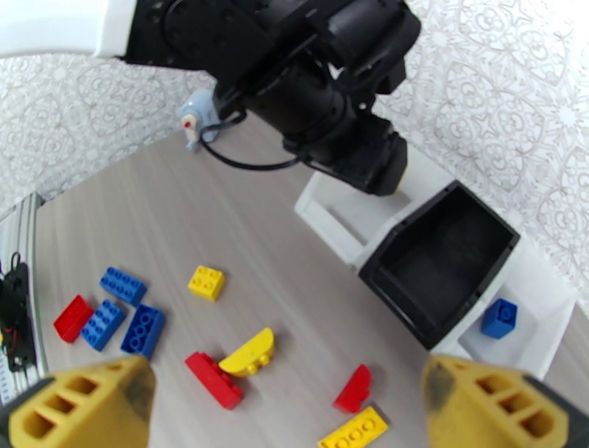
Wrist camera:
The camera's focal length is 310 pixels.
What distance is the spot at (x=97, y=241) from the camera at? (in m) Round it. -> About 0.41m
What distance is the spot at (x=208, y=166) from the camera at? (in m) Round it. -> About 0.50m
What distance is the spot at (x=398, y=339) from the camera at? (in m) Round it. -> About 0.31m
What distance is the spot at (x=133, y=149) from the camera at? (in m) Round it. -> About 0.61m
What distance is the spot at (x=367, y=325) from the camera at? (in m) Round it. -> About 0.33m
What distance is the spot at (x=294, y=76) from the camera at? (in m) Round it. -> About 0.16m
